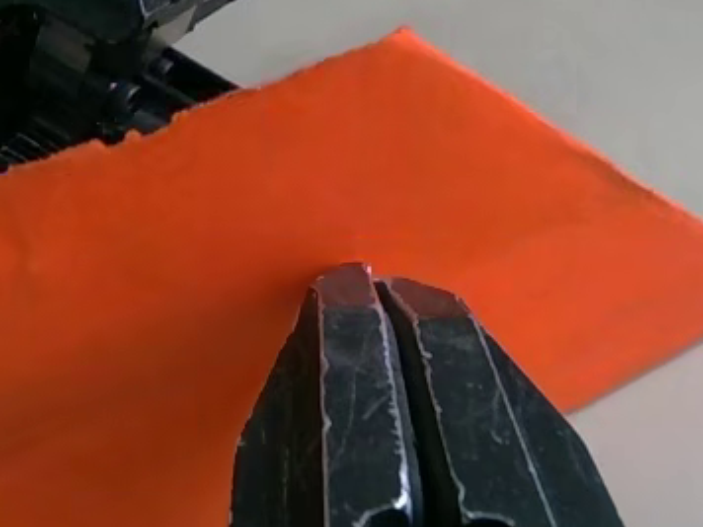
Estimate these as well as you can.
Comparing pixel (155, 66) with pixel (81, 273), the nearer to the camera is pixel (81, 273).
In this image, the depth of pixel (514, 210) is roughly 126 mm.
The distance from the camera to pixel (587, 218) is 132 mm.
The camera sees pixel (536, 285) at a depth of 132 mm.
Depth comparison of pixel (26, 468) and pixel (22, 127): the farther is pixel (22, 127).
